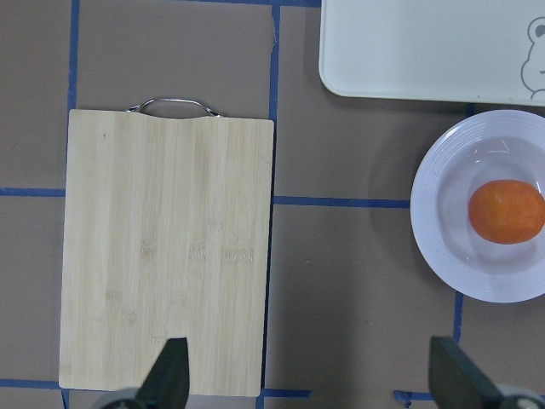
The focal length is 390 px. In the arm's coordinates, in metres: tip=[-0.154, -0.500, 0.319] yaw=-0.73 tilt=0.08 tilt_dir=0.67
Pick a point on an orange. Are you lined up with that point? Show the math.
Orange: pixel (506, 208)
Going straight down, the gripper lands at: (281, 246)
Offset right in the picture ≈ 0.236 m
Offset up in the picture ≈ 0.045 m
Picture right, in the arm's axes = (cos(yaw), sin(yaw)) = (cos(-0.73), sin(-0.73)) = (0.745, -0.667)
Picture up, in the arm's axes = (-sin(yaw), cos(yaw)) = (0.667, 0.745)
Move = offset right × picture right + offset up × picture up = 0.236 × (0.745, -0.667) + 0.045 × (0.667, 0.745) = (0.206, -0.124) m
New position = tip + move = (-0.154, -0.500) + (0.206, -0.124) = (0.052, -0.624) m
Distance to move = √(0.206² + (-0.124)²) = 0.240 m
Lined up (within 0.02 m)? 0.240 ≥ 0.02, so no
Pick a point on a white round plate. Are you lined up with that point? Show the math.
White round plate: pixel (495, 145)
Going straight down, the gripper lands at: (281, 246)
Offset right in the picture ≈ 0.251 m
Offset up in the picture ≈ 0.117 m
Picture right, in the arm's axes = (cos(yaw), sin(yaw)) = (cos(-0.73), sin(-0.73)) = (0.745, -0.667)
Picture up, in the arm's axes = (-sin(yaw), cos(yaw)) = (0.667, 0.745)
Move = offset right × picture right + offset up × picture up = 0.251 × (0.745, -0.667) + 0.117 × (0.667, 0.745) = (0.265, -0.080) m
New position = tip + move = (-0.154, -0.500) + (0.265, -0.080) = (0.111, -0.580) m
Distance to move = √(0.265² + (-0.080)²) = 0.277 m
Lined up (within 0.02 m)? 0.277 ≥ 0.02, so no
